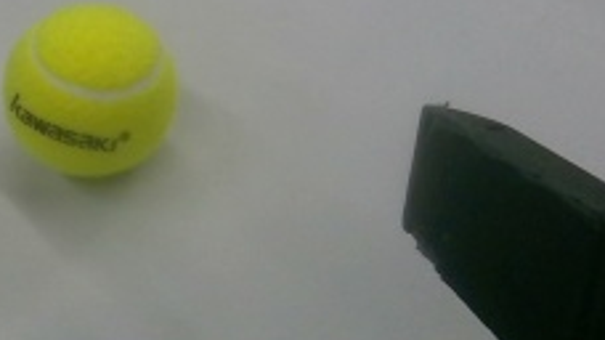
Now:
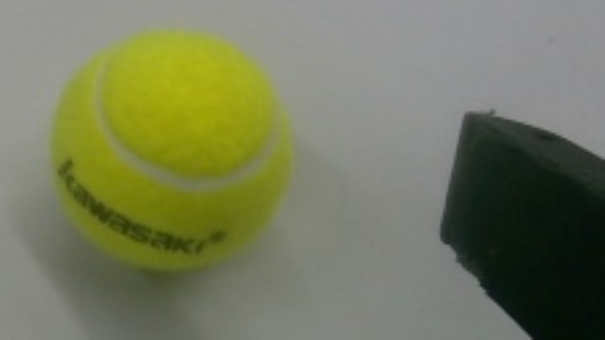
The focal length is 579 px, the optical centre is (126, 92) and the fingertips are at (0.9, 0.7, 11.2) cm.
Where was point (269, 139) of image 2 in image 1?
[155, 67]
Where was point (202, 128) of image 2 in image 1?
[105, 57]
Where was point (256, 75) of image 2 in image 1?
[144, 26]
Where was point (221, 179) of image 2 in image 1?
[121, 91]
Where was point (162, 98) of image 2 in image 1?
[77, 40]
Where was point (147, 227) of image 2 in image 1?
[74, 131]
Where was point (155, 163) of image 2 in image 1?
[75, 83]
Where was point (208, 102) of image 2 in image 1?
[109, 41]
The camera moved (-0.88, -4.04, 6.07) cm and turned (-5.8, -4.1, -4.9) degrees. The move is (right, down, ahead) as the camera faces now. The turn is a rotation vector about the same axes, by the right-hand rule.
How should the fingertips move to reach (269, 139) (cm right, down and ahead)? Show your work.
In image 1: (155, 67)
Lens distortion: small
Without the rotation = (155, 67) rotated by (5.8, 4.1, 4.9) degrees = (202, 12)
Parallax in y = 12 - 139 = -127 px
Pixels from centre = 12 - 92 = -80 px
Depth = (focal length · move down - pixels from centre · move ahead) / parallax = (579 · (-4.04) - (-80) · 6.07) / (-127) = (-2339.16 - (-485.6)) / (-127) = -1853.56 / (-127) = 14.6 cm
Right of the camera = (x - centre x) · depth / focal length = (269 - 126) · 14.6 / 579 = 3.6 cm
Down from the camera = (y - centre y) · depth / focal length = (139 - 92) · 14.6 / 579 = 1.2 cm
Offset = (right, down, depth) - fingertips = (3.6, 1.2, 14.6) - (0.9, 0.7, 11.2) = (2.7, 0.5, 3.4) cm
Between the fingers? no
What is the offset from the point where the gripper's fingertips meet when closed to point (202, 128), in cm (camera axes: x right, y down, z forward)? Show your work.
In image 1: (105, 57)
Lens distortion: small
Without the rotation = (105, 57) rotated by (5.8, 4.1, 4.9) degrees = (152, -2)
Parallax in y = -2 - 128 = -130 px
Pixels from centre = -2 - 92 = -94 px
Depth = (focal length · move down - pixels from centre · move ahead) / parallax = (579 · (-4.04) - (-94) · 6.07) / (-130) = (-2339.16 - (-570.58)) / (-130) = -1768.58 / (-130) = 13.6 cm
Right of the camera = (x - centre x) · depth / focal length = (202 - 126) · 13.6 / 579 = 1.8 cm
Down from the camera = (y - centre y) · depth / focal length = (128 - 92) · 13.6 / 579 = 0.8 cm
Offset = (right, down, depth) - fingertips = (1.8, 0.8, 13.6) - (0.9, 0.7, 11.2) = (0.9, 0.1, 2.4) cm
Between the fingers? no
